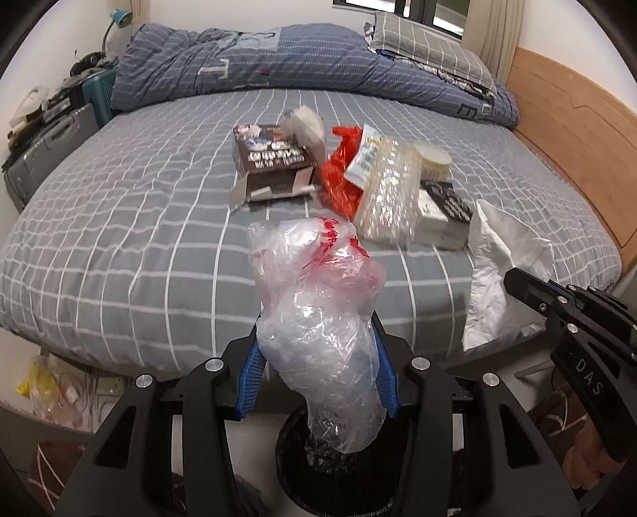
Need depth of the rolled blue duvet at (x=259, y=60) from the camera. Measure in metres.
=> 0.653
What's the z-distance of the spot at pixel (x=403, y=189) from the camera, in metres?
=> 0.260
Which is farther from the spot the photo was taken from, the brown box at (x=275, y=159) or the spot at pixel (x=284, y=107)?
=> spot at pixel (x=284, y=107)
